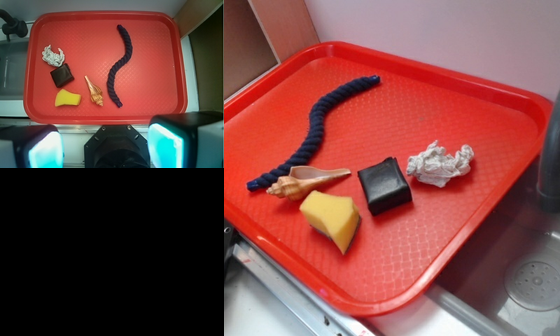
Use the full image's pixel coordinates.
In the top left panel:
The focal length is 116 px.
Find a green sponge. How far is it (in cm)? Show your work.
Location: (67, 98)
Endpoints: (55, 97), (81, 97)
Size in pixels = 81 - 55 = 26 px
Physical size ≈ 5.8 cm
Distance = focal length * physical size / size in pixels = 116 * 5.8 / 26 = 25.9 cm
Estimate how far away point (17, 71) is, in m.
0.301
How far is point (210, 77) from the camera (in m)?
0.252
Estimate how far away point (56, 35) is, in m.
0.310
